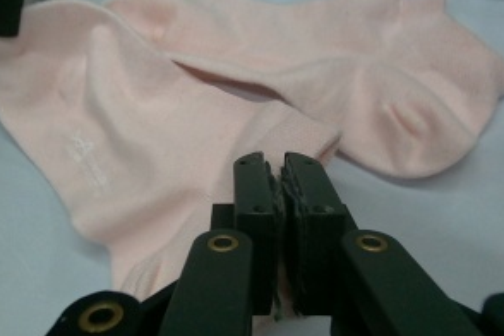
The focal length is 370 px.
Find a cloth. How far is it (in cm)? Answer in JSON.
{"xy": [117, 117], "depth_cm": 15.7}
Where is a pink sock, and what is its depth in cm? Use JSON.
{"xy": [372, 62], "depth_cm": 14.8}
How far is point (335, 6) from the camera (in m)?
0.173
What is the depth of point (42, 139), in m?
0.168
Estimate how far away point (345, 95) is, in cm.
13.9
